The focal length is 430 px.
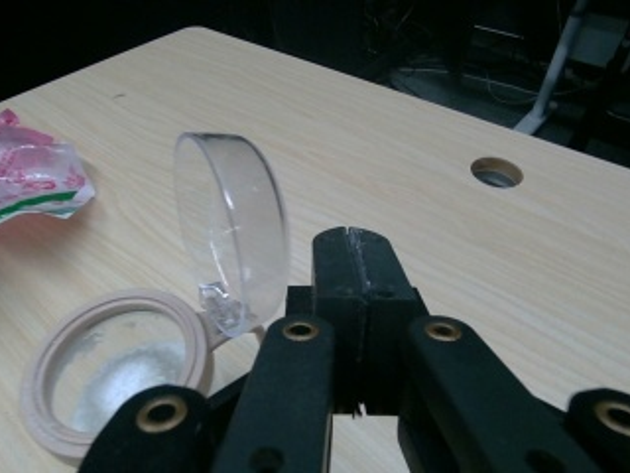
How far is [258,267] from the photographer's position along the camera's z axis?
140mm

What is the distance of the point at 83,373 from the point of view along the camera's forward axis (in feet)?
0.68

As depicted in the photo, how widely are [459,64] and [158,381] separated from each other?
5.429ft

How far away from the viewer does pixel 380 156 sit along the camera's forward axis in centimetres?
44.2

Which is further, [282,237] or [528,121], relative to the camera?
[528,121]

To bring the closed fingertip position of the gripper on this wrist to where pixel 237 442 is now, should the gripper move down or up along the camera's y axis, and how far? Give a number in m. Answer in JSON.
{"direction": "down", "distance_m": 0.018}

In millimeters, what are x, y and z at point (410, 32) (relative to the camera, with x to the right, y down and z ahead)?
(420, -898, 1881)

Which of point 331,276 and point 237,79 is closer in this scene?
point 331,276

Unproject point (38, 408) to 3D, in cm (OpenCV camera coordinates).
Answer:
(-11.2, 7.0, 17.1)

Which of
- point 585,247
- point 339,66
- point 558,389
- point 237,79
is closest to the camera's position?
point 558,389

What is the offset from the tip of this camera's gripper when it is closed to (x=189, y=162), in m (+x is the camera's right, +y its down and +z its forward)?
(-0.060, -0.037, 0.065)

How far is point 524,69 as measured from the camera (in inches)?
72.71

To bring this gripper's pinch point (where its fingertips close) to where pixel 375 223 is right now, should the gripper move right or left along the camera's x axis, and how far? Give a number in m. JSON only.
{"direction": "right", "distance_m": 0.045}

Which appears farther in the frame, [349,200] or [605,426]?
[349,200]

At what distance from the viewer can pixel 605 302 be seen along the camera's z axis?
12.46 inches

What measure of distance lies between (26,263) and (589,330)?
0.43 metres

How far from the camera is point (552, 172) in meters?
0.42

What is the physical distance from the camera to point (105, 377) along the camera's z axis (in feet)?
0.70

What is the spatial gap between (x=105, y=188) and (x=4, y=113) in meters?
0.17

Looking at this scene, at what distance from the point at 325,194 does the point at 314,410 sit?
35.2 centimetres

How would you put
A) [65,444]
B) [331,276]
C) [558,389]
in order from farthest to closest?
[558,389]
[65,444]
[331,276]

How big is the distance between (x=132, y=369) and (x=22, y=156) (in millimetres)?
261

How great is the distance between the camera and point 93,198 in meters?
0.40

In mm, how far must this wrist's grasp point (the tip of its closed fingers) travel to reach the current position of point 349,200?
287

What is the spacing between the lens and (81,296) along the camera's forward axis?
1.059 feet

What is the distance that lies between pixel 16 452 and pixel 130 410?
0.861 ft

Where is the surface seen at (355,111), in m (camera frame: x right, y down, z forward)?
(0.047, -0.147, 0.505)
